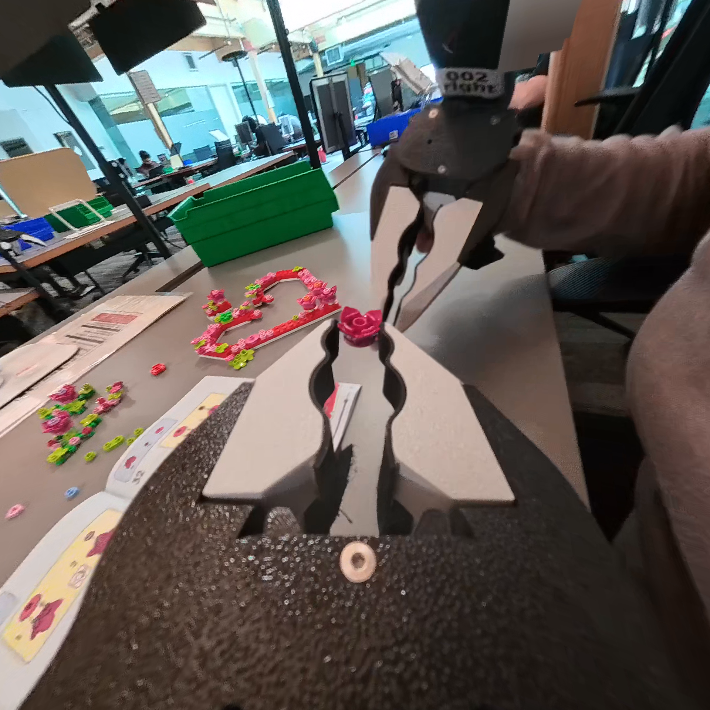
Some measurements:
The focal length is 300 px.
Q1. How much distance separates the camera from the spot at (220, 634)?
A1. 4.2 centimetres

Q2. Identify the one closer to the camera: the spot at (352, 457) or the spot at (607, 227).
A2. the spot at (352, 457)

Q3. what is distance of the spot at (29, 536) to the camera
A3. 20.9 centimetres

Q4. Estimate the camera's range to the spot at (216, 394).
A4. 27.7 centimetres

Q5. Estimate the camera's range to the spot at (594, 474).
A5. 27.3 centimetres

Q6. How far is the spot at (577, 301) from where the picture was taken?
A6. 28.4 centimetres

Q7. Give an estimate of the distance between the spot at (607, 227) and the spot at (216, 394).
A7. 37.1 centimetres

